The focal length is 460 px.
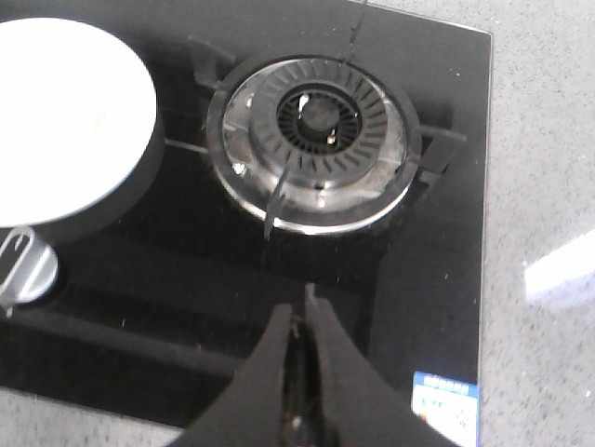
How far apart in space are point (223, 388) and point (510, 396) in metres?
0.20

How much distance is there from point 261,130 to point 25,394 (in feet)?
0.77

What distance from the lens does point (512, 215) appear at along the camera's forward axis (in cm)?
38.6

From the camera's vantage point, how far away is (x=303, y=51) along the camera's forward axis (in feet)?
1.36

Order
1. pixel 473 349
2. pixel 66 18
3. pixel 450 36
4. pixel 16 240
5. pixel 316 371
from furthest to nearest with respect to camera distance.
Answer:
pixel 450 36 → pixel 66 18 → pixel 473 349 → pixel 16 240 → pixel 316 371

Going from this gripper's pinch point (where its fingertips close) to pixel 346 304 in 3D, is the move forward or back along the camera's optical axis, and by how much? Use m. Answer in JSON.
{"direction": "forward", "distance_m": 0.215}

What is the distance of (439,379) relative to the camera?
31.7 cm

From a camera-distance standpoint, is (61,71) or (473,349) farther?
(61,71)

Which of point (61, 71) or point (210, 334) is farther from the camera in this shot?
point (61, 71)

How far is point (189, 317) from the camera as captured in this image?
0.32m

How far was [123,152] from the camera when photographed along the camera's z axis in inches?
13.83

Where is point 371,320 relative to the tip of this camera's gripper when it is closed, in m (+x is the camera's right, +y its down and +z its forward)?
(0.052, 0.045, 0.213)

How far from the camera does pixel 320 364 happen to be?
3.26 inches

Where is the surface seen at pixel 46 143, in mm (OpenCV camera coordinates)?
(-187, -52, 348)

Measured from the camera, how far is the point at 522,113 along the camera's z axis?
434 mm

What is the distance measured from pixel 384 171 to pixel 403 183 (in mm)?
18

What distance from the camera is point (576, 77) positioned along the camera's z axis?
1.511 feet

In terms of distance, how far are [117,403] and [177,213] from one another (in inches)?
5.28

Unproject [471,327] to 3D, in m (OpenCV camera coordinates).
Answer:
(0.129, 0.083, 0.335)

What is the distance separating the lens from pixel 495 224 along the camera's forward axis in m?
0.38

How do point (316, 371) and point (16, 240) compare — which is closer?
point (316, 371)

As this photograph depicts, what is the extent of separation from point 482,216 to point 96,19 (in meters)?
0.38

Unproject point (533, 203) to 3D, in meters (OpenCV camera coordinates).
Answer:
(0.203, -0.008, 0.393)

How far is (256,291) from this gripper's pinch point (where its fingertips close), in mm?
216

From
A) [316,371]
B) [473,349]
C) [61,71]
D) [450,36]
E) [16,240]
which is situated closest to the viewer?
[316,371]

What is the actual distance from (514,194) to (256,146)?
22.5 centimetres

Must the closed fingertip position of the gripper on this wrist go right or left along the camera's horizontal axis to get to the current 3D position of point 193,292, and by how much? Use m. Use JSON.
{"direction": "left", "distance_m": 0.074}
